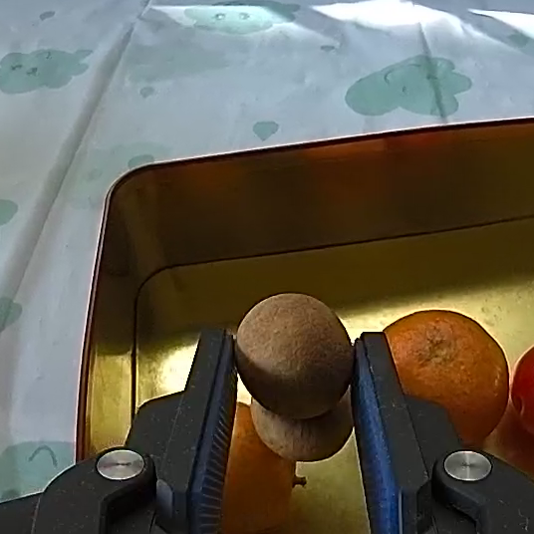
> A scanner reads this picture one horizontal line at a time, beginning with the bottom line. Which of the smaller orange fruit at column 255, row 486 or the round brown fruit at column 293, row 359 does it reach first?
the smaller orange fruit
> If you crop this photo a little at a time from the bottom edge, which of the round brown fruit at column 293, row 359 or the smaller orange fruit at column 255, row 486 gets cut off first?
the smaller orange fruit
